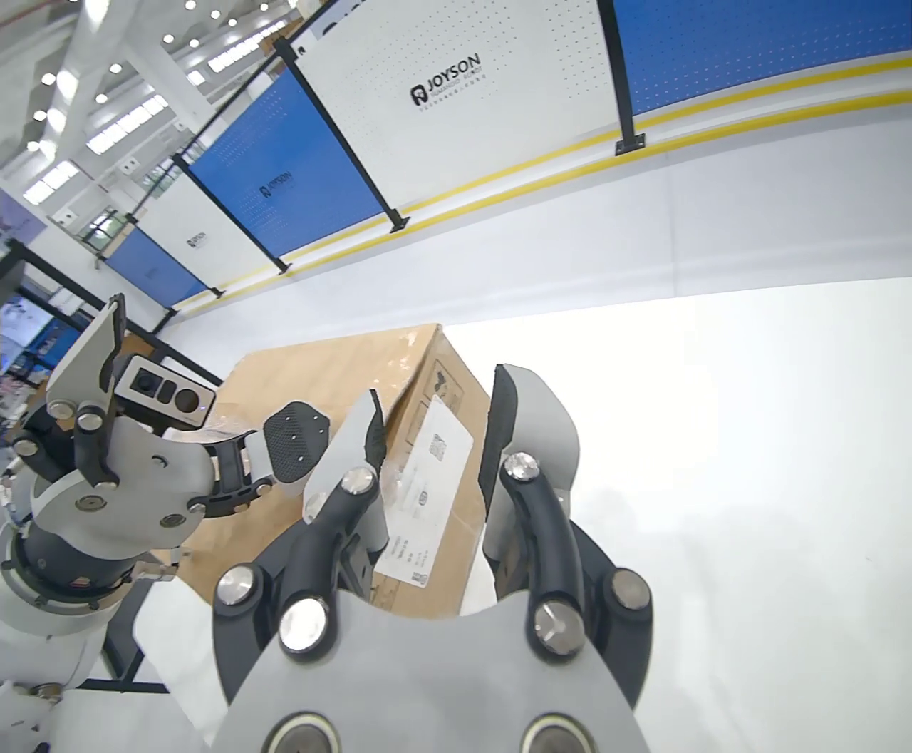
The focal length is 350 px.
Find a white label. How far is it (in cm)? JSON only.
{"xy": [419, 510], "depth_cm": 25.3}
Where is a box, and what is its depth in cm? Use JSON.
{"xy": [413, 367], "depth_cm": 25.6}
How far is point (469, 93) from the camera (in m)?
1.708
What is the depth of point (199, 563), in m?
0.257
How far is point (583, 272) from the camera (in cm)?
132.5
